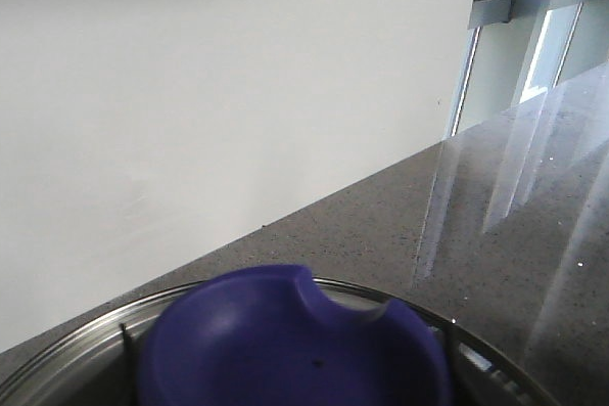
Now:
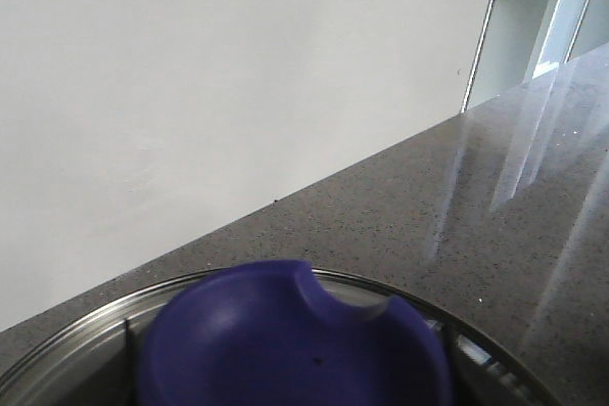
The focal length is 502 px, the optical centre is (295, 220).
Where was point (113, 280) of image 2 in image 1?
[107, 303]
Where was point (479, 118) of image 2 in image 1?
[461, 145]
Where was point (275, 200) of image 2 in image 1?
[263, 226]
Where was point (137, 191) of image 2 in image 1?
[130, 220]
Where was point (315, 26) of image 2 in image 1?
[297, 65]
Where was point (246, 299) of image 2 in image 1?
moved
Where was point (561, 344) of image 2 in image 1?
[529, 362]
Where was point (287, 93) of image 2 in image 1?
[272, 126]
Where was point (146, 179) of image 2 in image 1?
[139, 208]
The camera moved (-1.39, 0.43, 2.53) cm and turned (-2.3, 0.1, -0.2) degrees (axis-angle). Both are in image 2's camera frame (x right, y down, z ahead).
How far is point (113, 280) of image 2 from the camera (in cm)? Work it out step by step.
In image 1: (107, 303)
Lens distortion: small
Corrected for the turn = (107, 303) rotated by (2.3, -0.1, 0.2) degrees = (107, 282)
Disparity in x = 107 - 113 = -6 px, too small to triangulate
Depth by eye ≈ 38.3 cm
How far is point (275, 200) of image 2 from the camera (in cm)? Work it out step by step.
In image 1: (263, 226)
Lens distortion: small
Corrected for the turn = (263, 226) rotated by (2.3, -0.1, 0.2) degrees = (262, 206)
Disparity in x = 262 - 275 = -13 px
Pixels from centre = 262 - 295 = -33 px
Depth = (focal length · move right - pixels from centre · move ahead) / disparity = (502 · (-1.39) - (-33) · 2.53) / (-13) = (-697.78 - (-83.49)) / (-13) = -614.29 / (-13) = 47.3 cm
